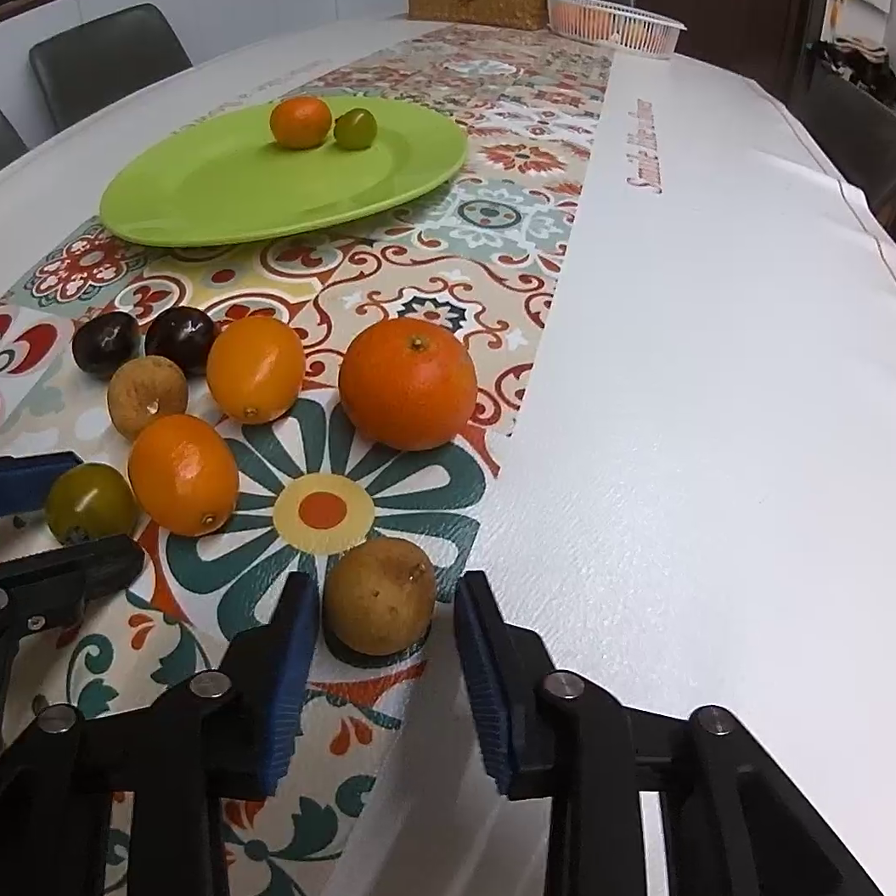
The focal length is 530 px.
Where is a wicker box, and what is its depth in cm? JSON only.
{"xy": [503, 3], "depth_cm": 67.4}
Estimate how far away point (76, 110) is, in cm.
77.1
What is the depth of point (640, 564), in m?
0.135
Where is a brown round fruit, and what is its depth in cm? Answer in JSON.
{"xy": [380, 589], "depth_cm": 11.1}
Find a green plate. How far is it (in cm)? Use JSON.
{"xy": [219, 179], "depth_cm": 28.4}
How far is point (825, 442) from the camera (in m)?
0.155
